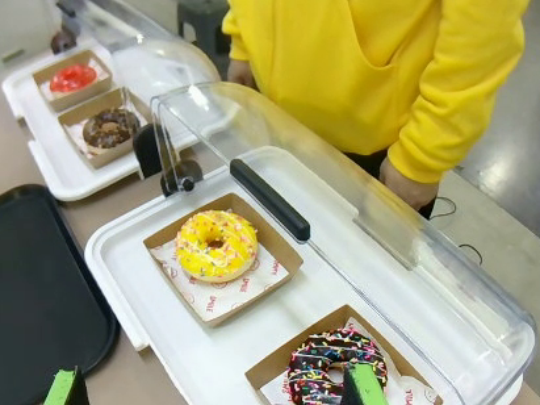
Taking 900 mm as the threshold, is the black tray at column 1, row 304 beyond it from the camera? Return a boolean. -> false
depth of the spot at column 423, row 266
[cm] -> 36.5 cm
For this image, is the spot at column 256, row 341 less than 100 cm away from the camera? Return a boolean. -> true
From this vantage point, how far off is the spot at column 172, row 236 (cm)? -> 56.3 cm
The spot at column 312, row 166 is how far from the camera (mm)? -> 400 mm
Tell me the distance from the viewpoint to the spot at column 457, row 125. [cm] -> 51.9 cm
